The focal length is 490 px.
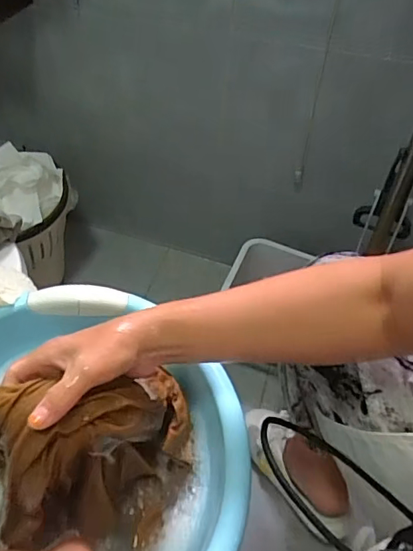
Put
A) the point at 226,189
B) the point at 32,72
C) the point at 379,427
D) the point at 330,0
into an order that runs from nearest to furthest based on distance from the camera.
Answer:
the point at 379,427, the point at 32,72, the point at 330,0, the point at 226,189

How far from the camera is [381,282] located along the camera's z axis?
40.3 centimetres

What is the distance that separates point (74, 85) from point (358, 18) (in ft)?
1.93

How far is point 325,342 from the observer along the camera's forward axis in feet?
1.35

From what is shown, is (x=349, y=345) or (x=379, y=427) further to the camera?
(x=379, y=427)

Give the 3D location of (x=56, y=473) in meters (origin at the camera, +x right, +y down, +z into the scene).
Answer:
(-0.120, 0.153, 0.403)

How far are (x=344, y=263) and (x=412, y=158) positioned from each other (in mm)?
370

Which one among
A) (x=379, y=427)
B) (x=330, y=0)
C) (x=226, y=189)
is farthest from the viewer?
(x=226, y=189)

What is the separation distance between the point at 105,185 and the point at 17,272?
0.66 meters

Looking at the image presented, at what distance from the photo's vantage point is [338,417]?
1.829 ft

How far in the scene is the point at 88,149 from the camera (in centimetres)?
113.6

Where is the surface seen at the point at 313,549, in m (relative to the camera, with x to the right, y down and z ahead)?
(0.160, 0.415, 0.845)

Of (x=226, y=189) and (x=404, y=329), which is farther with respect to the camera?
(x=226, y=189)

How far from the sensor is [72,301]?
55.0cm

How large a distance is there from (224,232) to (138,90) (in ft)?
1.52

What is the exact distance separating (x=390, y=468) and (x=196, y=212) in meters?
0.89

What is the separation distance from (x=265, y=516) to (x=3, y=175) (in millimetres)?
737

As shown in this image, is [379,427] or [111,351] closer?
[111,351]

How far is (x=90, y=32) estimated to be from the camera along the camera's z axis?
0.90 meters

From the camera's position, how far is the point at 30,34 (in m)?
0.87

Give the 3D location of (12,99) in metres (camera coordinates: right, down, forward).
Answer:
(-0.422, -0.384, 0.988)

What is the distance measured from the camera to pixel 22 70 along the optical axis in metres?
0.94

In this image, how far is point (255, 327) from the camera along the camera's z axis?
16.37 inches
